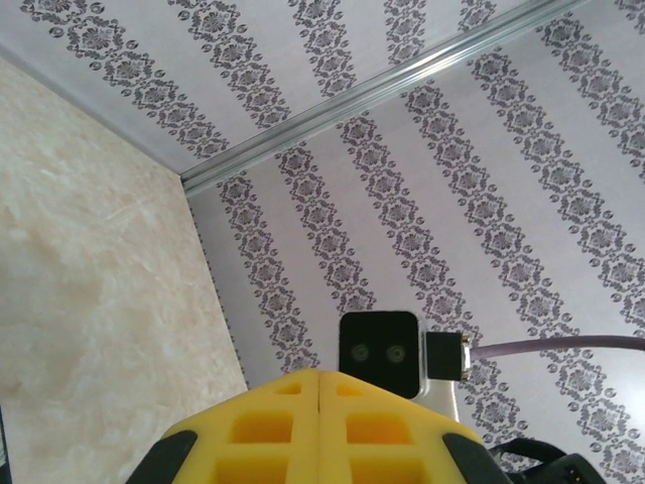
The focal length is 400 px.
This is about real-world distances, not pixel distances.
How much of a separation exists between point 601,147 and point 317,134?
0.494 meters

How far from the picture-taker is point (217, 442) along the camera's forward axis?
0.061 meters

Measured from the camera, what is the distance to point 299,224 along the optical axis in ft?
2.476

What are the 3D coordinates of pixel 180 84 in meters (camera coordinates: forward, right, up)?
(0.595, -0.204, 0.243)

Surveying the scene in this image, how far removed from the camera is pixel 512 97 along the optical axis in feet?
2.327

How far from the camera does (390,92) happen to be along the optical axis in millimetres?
761

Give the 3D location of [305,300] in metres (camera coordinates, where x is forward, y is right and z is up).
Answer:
(0.719, -0.018, -0.100)

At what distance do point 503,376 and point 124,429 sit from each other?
0.539 meters

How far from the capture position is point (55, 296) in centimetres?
34.2

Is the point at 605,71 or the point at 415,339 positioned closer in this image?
the point at 415,339

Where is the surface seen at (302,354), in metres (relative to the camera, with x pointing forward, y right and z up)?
(0.697, -0.023, -0.192)

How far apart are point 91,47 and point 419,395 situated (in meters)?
0.546

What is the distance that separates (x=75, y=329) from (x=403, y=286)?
497mm

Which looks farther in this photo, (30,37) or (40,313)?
(30,37)

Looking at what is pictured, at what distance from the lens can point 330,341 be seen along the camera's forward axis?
693 millimetres

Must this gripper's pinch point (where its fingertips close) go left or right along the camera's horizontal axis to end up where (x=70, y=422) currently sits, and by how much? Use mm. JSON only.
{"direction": "left", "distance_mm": 190}

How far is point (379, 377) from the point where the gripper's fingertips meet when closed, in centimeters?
10.2

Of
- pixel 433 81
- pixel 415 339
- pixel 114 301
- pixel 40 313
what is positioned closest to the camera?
pixel 415 339

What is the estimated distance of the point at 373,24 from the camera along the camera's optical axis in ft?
2.076

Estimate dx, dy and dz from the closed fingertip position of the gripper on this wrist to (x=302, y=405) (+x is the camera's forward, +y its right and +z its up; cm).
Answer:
(-2.1, -0.3, 0.5)

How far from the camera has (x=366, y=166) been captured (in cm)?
74.9

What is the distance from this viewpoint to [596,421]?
1.902ft

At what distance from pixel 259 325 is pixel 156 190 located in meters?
0.295

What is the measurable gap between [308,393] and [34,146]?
1.468 feet

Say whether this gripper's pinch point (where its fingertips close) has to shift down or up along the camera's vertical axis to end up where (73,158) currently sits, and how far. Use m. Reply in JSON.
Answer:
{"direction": "up", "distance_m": 0.133}

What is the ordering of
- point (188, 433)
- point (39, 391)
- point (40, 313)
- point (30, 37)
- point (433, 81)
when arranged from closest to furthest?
point (188, 433), point (39, 391), point (40, 313), point (30, 37), point (433, 81)

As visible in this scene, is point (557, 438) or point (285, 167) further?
point (285, 167)
